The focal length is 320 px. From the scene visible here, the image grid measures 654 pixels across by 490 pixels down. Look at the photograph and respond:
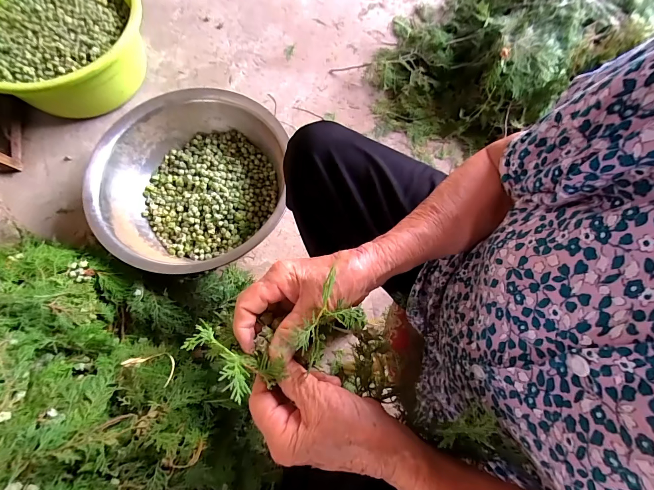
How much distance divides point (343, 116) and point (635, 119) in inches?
30.50

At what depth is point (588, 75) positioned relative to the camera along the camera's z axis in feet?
0.851

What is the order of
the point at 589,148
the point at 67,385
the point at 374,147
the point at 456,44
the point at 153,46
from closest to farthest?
the point at 589,148
the point at 374,147
the point at 67,385
the point at 456,44
the point at 153,46

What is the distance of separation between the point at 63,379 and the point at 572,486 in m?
0.616

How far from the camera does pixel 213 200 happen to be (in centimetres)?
76.0

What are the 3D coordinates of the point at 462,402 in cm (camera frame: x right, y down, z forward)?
(13.0, 15.1, 30.4)

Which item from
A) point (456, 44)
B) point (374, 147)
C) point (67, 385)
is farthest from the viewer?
point (456, 44)

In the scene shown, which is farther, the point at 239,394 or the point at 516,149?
the point at 516,149

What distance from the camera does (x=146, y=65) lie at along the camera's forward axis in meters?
0.921

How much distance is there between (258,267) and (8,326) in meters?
0.454

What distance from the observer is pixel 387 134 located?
0.882 meters

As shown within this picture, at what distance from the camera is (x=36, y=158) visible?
0.838 meters

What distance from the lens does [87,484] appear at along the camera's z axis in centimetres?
40.4

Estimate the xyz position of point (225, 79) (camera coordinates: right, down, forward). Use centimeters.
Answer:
(-29.7, -48.9, 93.5)

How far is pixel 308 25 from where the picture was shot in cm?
101.0

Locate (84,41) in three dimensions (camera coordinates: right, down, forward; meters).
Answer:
(-0.578, -0.486, 0.756)

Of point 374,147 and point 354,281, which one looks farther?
point 374,147

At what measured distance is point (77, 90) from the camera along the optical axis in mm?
763

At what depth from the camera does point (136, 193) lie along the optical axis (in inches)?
30.66

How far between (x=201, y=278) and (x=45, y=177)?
0.505m

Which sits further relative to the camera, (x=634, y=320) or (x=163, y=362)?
(x=163, y=362)

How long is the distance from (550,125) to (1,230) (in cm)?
106.0

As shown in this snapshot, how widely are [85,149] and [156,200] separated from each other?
0.889 feet
